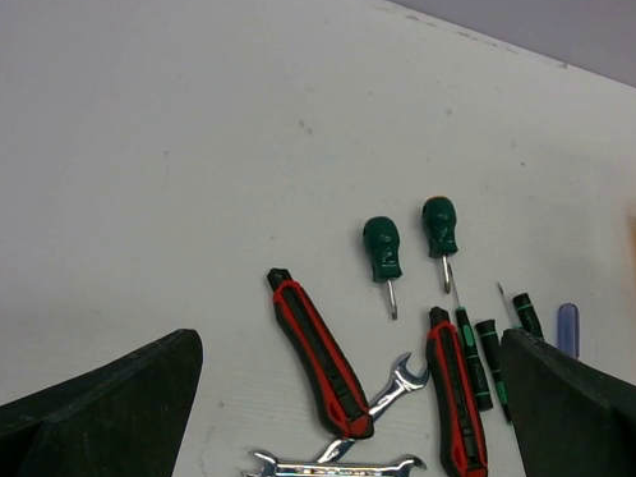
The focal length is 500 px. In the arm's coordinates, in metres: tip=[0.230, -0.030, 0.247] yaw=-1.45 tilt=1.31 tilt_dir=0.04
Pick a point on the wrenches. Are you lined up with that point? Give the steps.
Wrenches: pixel (336, 467)
Where the gripper would land if lowered vertically: (255, 438)
Offset right in the picture ≈ 0.063 m
Offset up in the picture ≈ -0.019 m
Picture right, in the arm's axes = (cos(yaw), sin(yaw)) = (cos(-1.45), sin(-1.45)) = (0.121, -0.993)
Picture up, in the arm's axes = (-sin(yaw), cos(yaw)) = (0.993, 0.121)
Move = offset right × picture right + offset up × picture up = 0.063 × (0.121, -0.993) + (-0.019) × (0.993, 0.121) = (-0.011, -0.065) m
Goal = tip + move = (0.230, -0.030) + (-0.011, -0.065) = (0.219, -0.095) m
Distance to move = √((-0.011)² + (-0.065)²) = 0.066 m
Lined up (within 0.02 m)? 0.066 ≥ 0.02, so no
